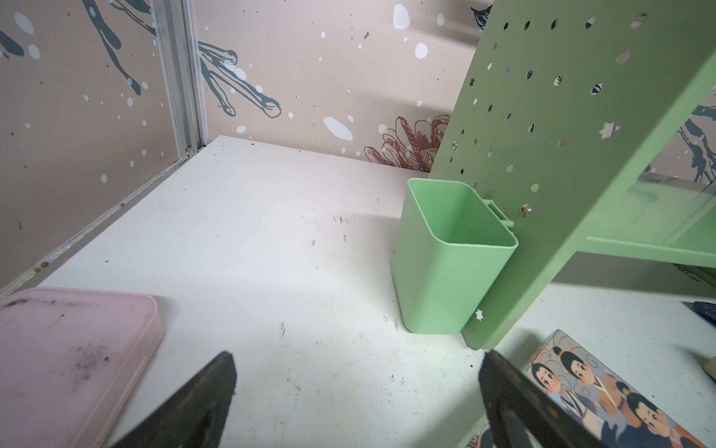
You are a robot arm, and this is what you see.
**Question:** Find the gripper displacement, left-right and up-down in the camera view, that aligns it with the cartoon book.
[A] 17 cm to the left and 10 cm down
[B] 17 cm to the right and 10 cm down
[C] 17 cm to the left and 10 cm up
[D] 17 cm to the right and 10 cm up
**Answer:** B

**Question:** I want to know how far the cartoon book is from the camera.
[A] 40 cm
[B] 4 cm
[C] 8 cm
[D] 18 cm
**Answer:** D

